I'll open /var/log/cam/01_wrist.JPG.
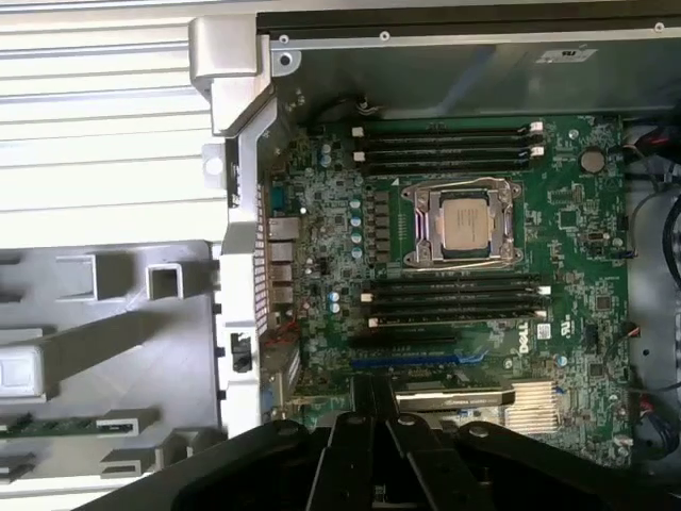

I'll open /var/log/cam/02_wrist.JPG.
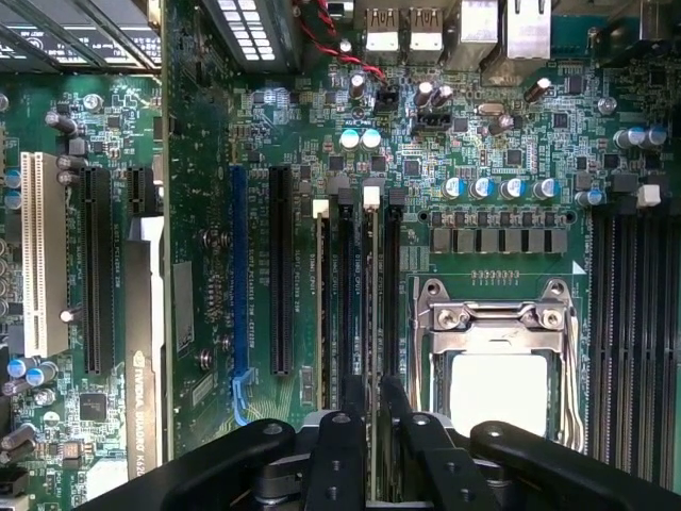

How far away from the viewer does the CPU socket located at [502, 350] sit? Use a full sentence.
From where the picture was taken, the CPU socket located at [502, 350] is about 18 centimetres away.
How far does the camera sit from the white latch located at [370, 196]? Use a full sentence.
The distance between the lens and the white latch located at [370, 196] is 17 centimetres.
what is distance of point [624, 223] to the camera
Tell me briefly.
The photo places point [624, 223] at a depth of 18 centimetres.
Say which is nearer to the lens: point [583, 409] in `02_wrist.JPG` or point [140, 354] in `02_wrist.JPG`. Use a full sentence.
Of point [583, 409] in `02_wrist.JPG` and point [140, 354] in `02_wrist.JPG`, the camera is closer to point [140, 354] in `02_wrist.JPG`.
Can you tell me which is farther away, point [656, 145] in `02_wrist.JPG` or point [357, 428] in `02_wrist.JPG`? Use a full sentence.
For point [656, 145] in `02_wrist.JPG` versus point [357, 428] in `02_wrist.JPG`, the deeper object is point [656, 145] in `02_wrist.JPG`.
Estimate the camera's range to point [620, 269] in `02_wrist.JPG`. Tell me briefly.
Point [620, 269] in `02_wrist.JPG` appears at a camera distance of 19 centimetres.
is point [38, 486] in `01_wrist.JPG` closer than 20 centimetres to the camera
Nope
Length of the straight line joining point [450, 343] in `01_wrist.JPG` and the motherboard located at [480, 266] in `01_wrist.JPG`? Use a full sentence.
Point [450, 343] in `01_wrist.JPG` and the motherboard located at [480, 266] in `01_wrist.JPG` are 7 centimetres apart.
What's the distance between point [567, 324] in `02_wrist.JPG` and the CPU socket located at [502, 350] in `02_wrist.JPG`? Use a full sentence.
The segment joining point [567, 324] in `02_wrist.JPG` and the CPU socket located at [502, 350] in `02_wrist.JPG` has a length of 3 centimetres.
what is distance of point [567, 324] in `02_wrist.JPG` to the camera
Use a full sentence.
The z-distance from the camera to point [567, 324] in `02_wrist.JPG` is 19 centimetres.
